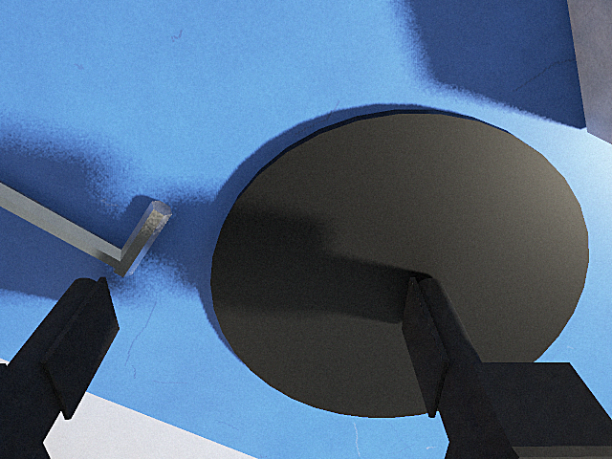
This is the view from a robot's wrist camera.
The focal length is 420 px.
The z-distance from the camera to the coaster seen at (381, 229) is 4.0 inches.
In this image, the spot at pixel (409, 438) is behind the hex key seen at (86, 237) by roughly 1.7 inches.
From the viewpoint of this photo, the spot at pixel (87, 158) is 3.9 inches away.
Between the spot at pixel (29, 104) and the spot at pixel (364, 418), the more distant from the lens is the spot at pixel (364, 418).
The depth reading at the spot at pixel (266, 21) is 3.3 inches.
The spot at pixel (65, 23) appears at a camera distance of 3.3 inches.
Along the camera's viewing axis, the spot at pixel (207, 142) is 3.8 inches out.
